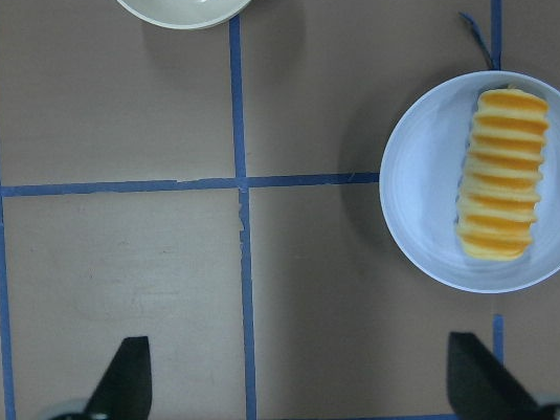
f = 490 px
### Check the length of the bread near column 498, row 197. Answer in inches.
5.9 inches

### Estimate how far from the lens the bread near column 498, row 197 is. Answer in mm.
413 millimetres

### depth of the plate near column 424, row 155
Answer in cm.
45.7 centimetres

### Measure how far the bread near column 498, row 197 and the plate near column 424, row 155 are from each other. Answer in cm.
7.5 centimetres

